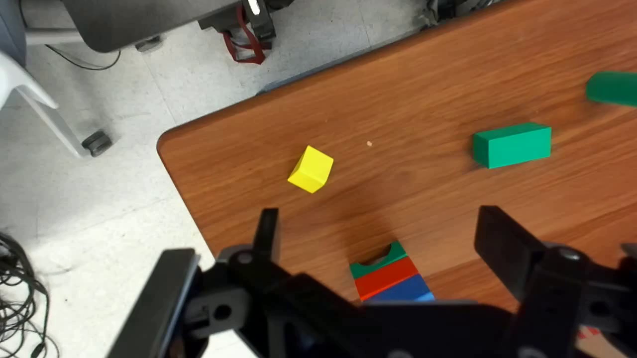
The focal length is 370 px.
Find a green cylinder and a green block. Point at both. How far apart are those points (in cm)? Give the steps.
Green cylinder: pixel (611, 86), depth ≈ 33.8 cm
Green block: pixel (514, 144), depth ≈ 34.7 cm
Offset in the image plane ≈ 10.0 cm
Depth offset = 34.7 - 33.8 = 0.9 cm
Total distance = √(offset in the image plane² + depth offset²) = √(10.0² + 0.9²) = 10.0 cm
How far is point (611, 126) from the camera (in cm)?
38.2
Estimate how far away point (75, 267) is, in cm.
124.2
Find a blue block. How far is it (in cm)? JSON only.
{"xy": [410, 290], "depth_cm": 33.4}
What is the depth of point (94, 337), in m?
1.347
